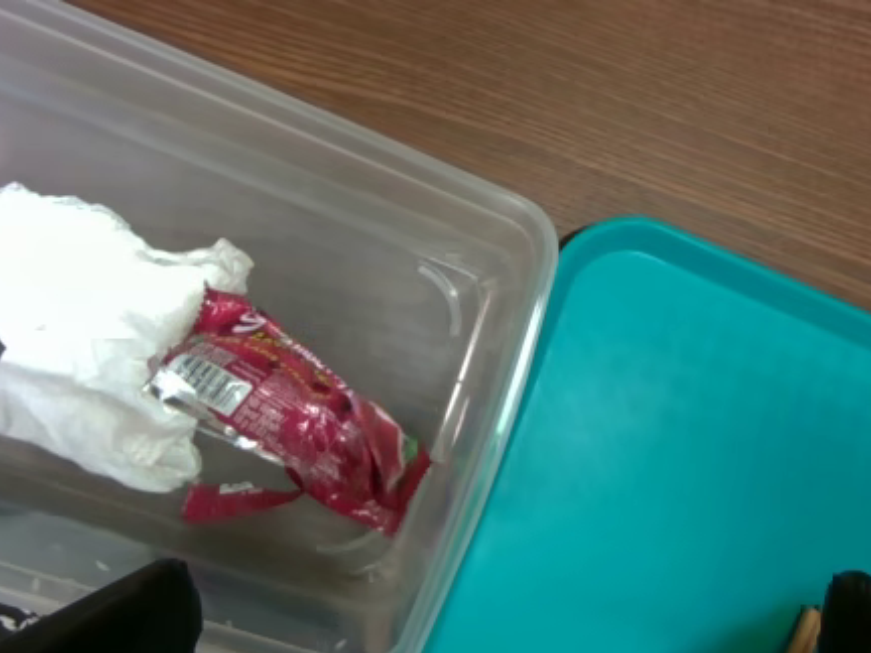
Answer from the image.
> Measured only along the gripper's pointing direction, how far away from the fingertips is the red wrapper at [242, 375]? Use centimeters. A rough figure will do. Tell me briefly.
About 15 cm, forward only.
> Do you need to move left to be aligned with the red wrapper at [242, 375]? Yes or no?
yes
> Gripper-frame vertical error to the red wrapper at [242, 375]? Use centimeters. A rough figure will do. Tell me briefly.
Move the gripper 4 cm down.
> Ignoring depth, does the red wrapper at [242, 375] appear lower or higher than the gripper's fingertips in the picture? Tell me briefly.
In the picture, the red wrapper at [242, 375] appears higher than the gripper's fingertips.
